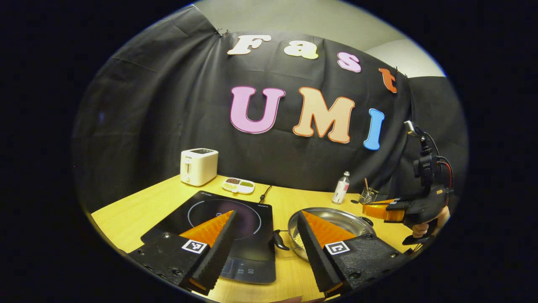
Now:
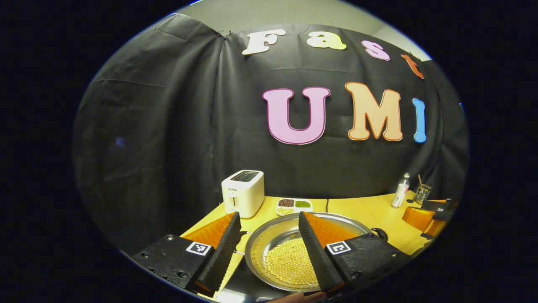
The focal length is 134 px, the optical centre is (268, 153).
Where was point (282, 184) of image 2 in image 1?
[232, 165]
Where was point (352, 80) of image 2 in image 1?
[307, 86]
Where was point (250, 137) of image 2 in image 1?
[214, 122]
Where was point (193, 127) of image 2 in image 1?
[171, 108]
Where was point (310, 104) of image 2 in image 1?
[266, 101]
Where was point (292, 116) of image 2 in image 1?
[250, 109]
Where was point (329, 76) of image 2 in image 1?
[290, 81]
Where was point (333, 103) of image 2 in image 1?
[286, 103]
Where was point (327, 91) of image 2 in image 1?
[282, 93]
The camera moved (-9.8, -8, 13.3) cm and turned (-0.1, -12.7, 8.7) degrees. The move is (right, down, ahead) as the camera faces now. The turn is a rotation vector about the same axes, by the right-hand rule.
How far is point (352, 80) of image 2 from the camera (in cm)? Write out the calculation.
Same point in image 1: (307, 86)
Lens distortion: too large to triangulate
Depth: about 46.8 cm
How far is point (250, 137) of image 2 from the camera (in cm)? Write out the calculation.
Same point in image 1: (214, 122)
Lens distortion: too large to triangulate
Depth: about 68.2 cm
